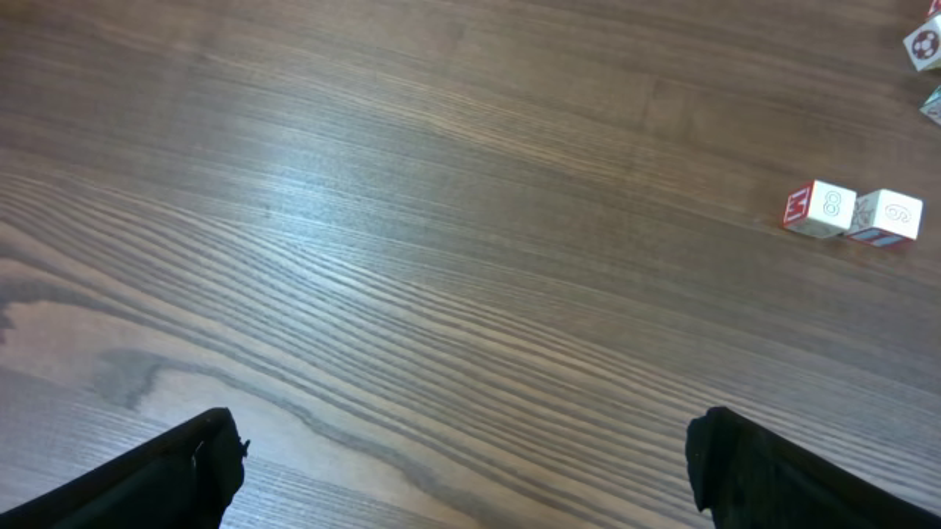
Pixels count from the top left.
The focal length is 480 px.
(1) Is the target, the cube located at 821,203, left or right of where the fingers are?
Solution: right
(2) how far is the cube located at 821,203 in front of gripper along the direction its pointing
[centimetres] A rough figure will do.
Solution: 25
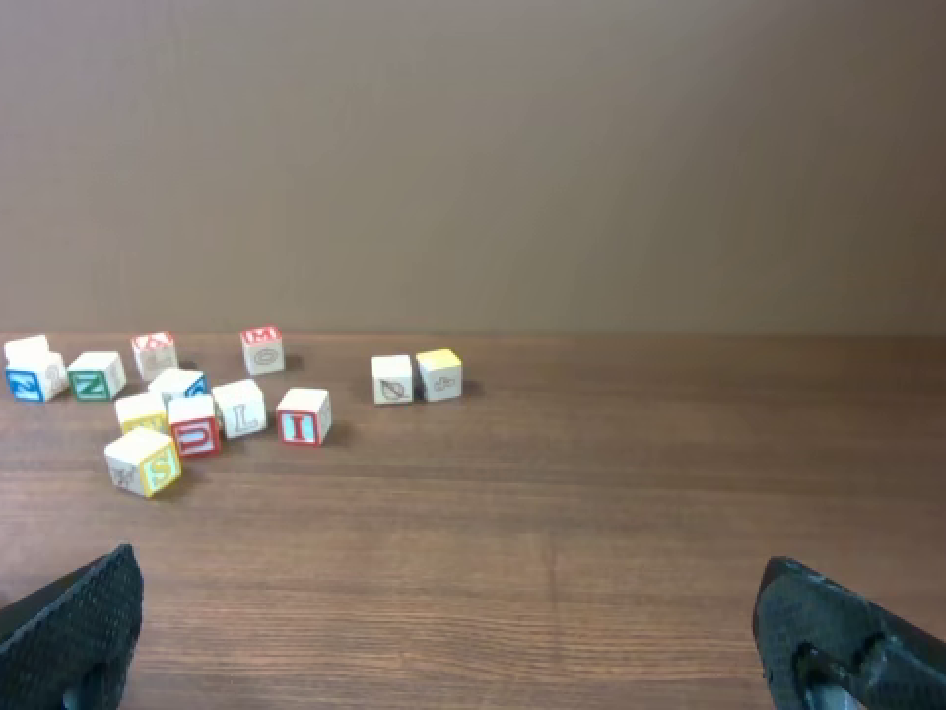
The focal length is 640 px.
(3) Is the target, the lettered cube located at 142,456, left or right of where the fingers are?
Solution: left
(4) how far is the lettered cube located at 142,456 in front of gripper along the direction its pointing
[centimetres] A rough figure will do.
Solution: 26
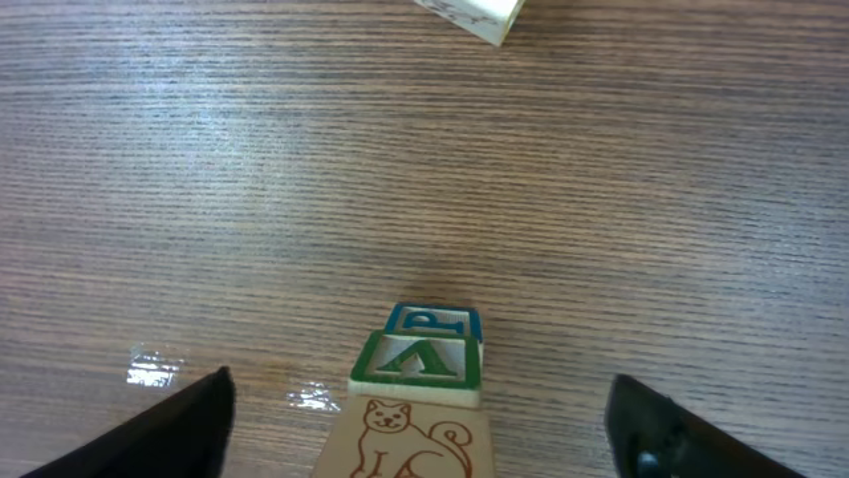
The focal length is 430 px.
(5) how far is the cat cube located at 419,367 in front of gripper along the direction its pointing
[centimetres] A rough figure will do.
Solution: 1
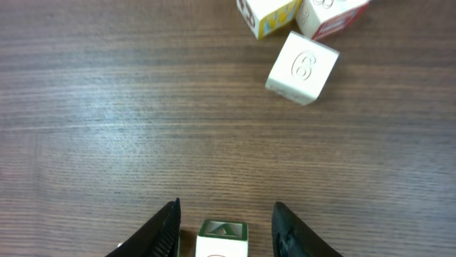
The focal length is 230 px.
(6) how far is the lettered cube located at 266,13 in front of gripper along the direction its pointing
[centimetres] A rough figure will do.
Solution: 8
